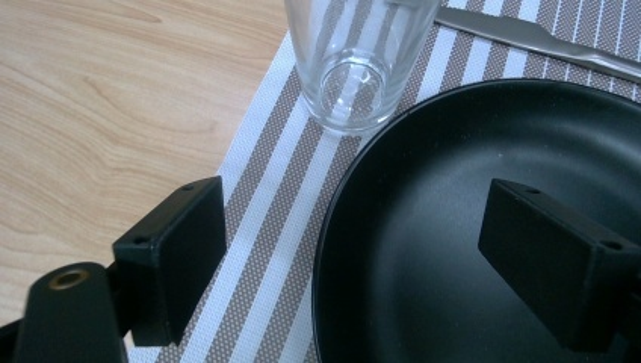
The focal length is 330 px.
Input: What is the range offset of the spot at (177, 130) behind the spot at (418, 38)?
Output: 7.7 cm.
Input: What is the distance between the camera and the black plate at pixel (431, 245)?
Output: 16.7 cm.
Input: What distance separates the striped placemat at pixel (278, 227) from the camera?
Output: 17.8 cm from the camera.
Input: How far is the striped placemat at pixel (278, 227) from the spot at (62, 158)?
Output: It comes to 14.0 cm.
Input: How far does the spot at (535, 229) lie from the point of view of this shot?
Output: Close to 7.7 cm.
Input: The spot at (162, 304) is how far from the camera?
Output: Its depth is about 6.8 cm.
